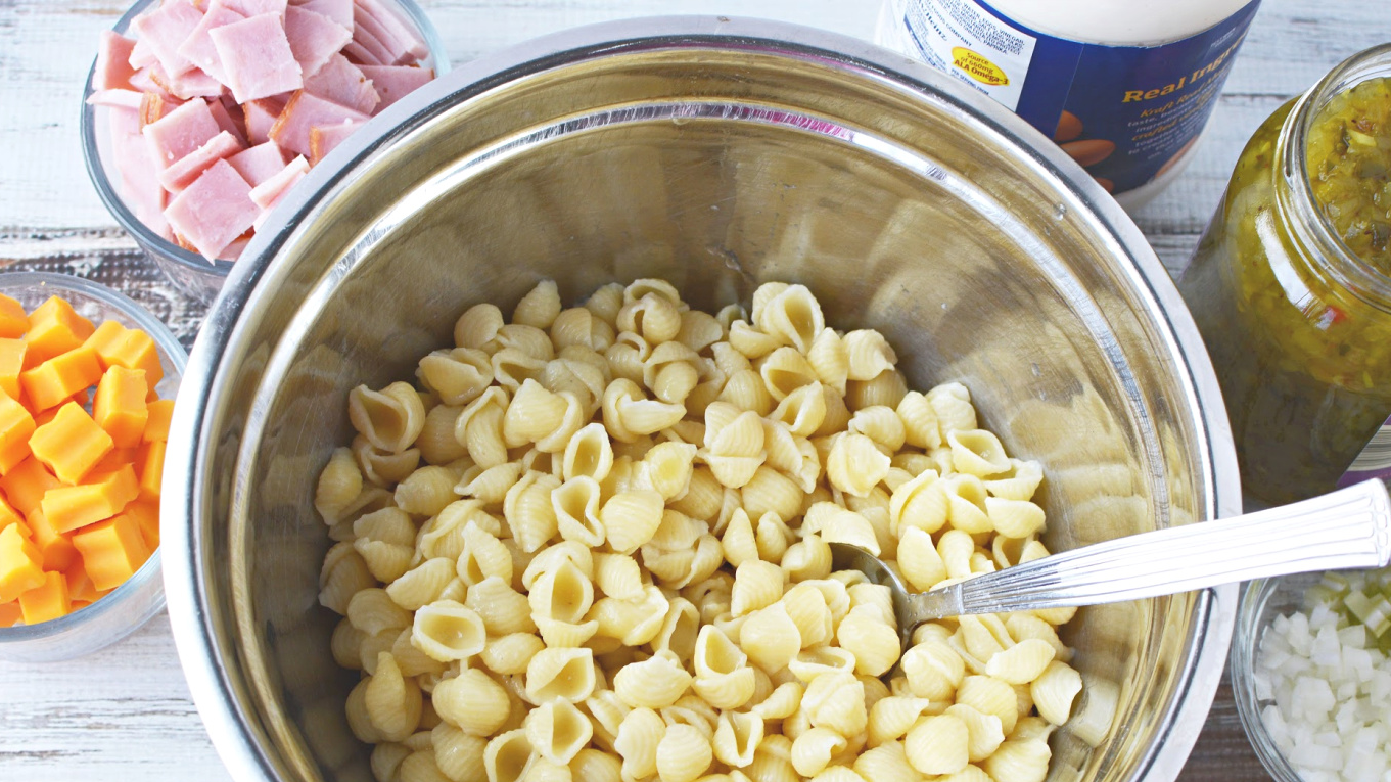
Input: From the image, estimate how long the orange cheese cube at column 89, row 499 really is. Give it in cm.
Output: approx. 2.7 centimetres
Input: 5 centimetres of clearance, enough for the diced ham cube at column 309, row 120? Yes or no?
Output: yes
